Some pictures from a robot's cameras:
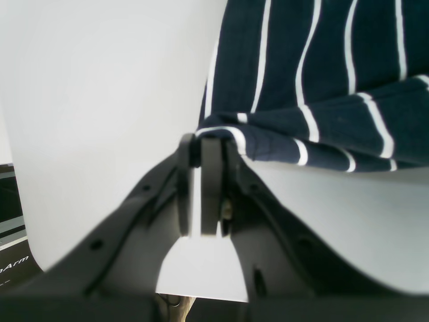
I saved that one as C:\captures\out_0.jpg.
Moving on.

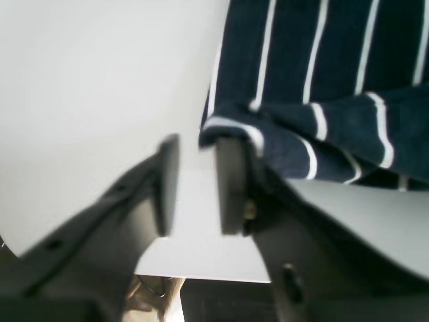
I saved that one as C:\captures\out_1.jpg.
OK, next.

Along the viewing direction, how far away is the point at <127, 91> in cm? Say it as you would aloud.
Eighteen centimetres
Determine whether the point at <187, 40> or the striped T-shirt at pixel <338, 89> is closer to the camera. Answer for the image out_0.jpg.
The striped T-shirt at pixel <338, 89>
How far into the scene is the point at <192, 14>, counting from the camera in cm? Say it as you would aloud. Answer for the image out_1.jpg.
Fifteen centimetres
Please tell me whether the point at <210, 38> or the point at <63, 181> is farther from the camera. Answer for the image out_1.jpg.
The point at <63, 181>
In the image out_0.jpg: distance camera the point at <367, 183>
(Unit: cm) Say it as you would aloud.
Seventeen centimetres
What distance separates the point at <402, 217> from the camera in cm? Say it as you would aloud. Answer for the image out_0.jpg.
Seventeen centimetres
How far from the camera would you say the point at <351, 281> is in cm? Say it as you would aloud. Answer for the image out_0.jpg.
Five centimetres
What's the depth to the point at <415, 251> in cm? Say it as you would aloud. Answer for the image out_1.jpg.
Fifteen centimetres
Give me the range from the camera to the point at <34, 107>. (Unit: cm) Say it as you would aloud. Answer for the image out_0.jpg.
Twenty-five centimetres
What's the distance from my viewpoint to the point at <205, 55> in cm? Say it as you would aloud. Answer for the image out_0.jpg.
Nineteen centimetres
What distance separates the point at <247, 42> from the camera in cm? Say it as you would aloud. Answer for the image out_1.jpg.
Fourteen centimetres
